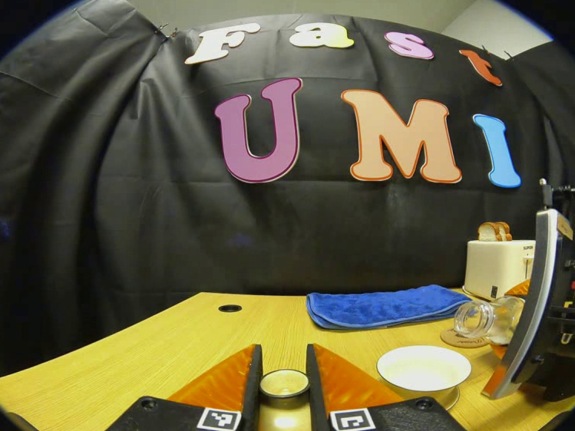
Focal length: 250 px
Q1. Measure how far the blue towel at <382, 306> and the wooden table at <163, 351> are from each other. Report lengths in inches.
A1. 15.8 inches

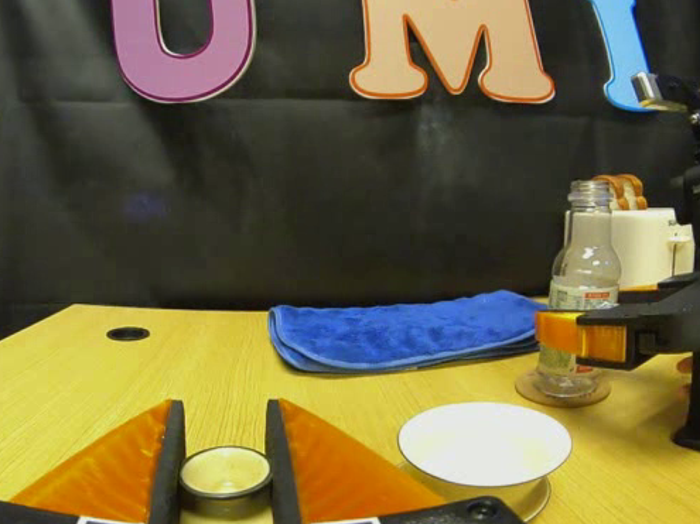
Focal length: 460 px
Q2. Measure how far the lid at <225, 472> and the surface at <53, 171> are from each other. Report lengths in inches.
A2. 25.6 inches

